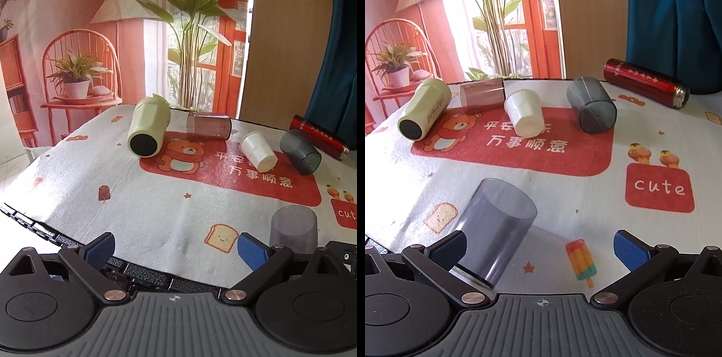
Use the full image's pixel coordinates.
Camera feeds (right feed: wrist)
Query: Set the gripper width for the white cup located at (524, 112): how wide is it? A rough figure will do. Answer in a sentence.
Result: For the white cup located at (524, 112), the width is 2 inches.
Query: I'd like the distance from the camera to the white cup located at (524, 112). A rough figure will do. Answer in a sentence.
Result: The distance between the lens and the white cup located at (524, 112) is 13 inches.
